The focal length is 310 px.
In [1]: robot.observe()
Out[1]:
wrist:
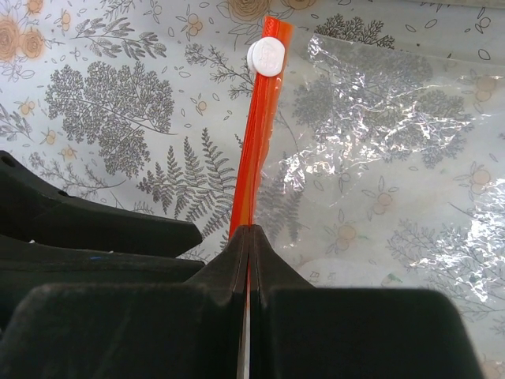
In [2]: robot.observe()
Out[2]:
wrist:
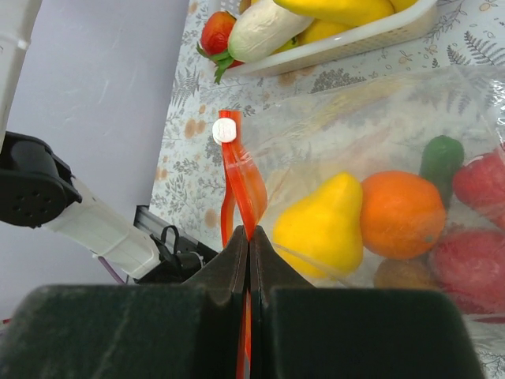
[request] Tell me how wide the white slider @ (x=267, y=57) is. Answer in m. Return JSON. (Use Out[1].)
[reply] {"answer_m": 0.016}
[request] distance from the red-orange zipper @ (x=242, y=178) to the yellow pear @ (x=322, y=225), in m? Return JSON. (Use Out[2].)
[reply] {"answer_m": 0.117}
